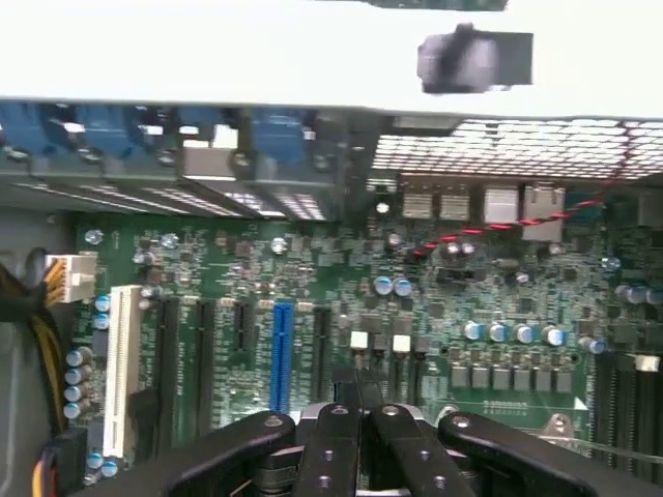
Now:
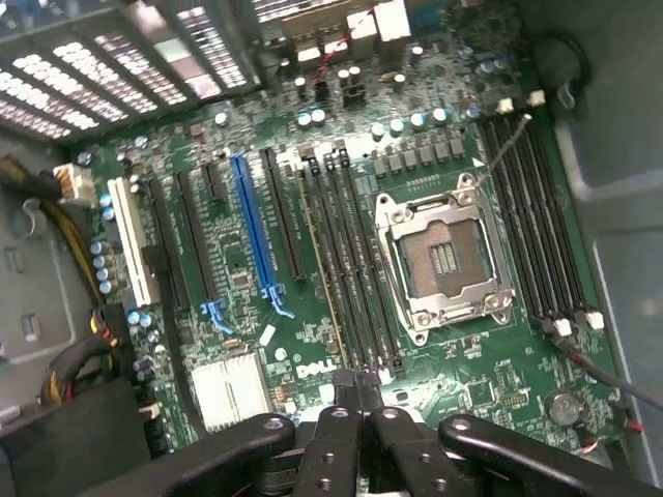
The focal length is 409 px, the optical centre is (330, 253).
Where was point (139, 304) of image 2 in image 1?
[106, 452]
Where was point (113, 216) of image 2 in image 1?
[106, 328]
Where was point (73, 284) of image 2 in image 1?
[30, 403]
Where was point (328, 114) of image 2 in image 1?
[415, 285]
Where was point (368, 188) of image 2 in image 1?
[434, 393]
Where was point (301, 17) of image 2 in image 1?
[429, 176]
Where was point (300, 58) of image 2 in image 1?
[406, 213]
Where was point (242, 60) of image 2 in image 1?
[334, 212]
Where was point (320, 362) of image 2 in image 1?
out of view
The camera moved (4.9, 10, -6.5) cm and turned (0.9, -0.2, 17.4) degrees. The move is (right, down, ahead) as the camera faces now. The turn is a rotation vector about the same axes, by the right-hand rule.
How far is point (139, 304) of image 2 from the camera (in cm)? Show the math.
In image 1: (106, 452)
Lens distortion: small
Corrected for the turn = (106, 452) rotated by (-0.9, 0.2, -17.4) degrees = (177, 518)
Disparity in y = 518 - 304 = 214 px
Pixels from centre = 518 - 253 = 265 px
Depth = (focal length × move down - pixels from centre × move ahead) / disparity = (409 × 10 - 265 × (-6.5)) / 214 = (4090 - (-1722.5)) / 214 = 5812.5 / 214 = 27.2 cm
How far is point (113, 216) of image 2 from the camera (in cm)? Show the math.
In image 1: (106, 328)
Lens distortion: small
Corrected for the turn = (106, 328) rotated by (-0.9, 0.2, -17.4) degrees = (141, 398)
Disparity in y = 398 - 216 = 182 px
Pixels from centre = 398 - 253 = 145 px
Depth = (focal length × move down - pixels from centre × move ahead) / disparity = (409 × 10 - 145 × (-6.5)) / 182 = (4090 - (-942.5)) / 182 = 5032.5 / 182 = 27.7 cm
